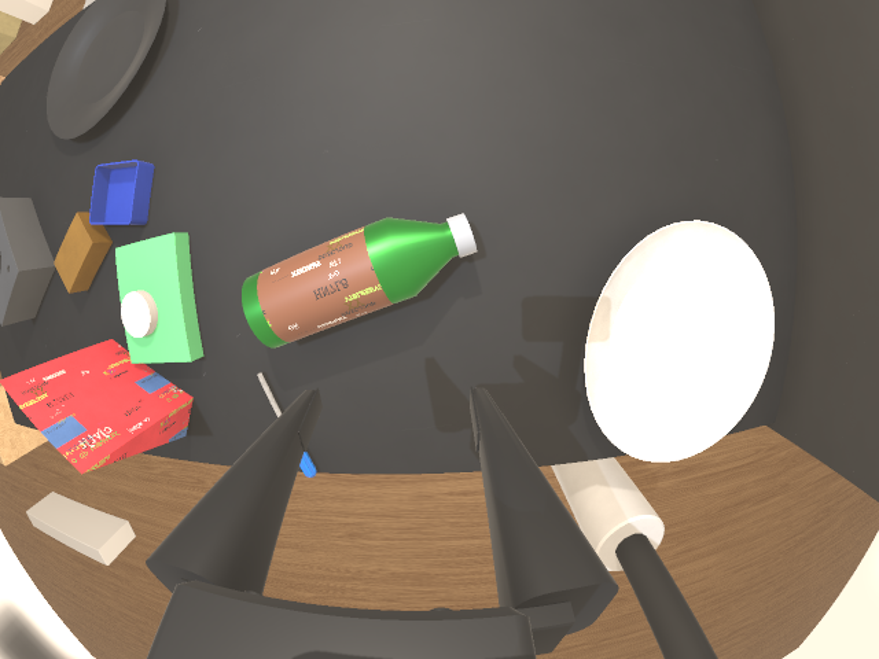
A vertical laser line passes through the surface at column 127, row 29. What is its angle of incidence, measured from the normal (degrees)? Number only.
0

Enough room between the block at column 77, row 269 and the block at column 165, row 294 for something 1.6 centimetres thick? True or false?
true

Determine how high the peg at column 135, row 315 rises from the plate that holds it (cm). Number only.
1.2

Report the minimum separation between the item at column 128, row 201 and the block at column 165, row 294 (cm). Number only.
1.9

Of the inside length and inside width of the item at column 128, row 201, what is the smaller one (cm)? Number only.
6.1

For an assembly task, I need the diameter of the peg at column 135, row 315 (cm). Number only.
4.5

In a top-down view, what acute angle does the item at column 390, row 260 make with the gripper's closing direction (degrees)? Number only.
18

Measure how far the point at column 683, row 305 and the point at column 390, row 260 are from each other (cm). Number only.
26.5

